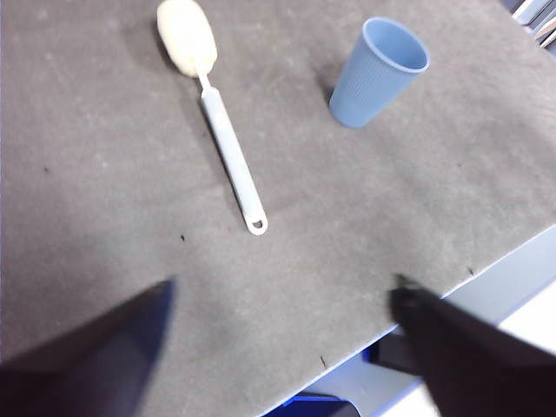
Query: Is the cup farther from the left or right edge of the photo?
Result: left
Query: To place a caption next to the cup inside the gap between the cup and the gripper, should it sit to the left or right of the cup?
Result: left
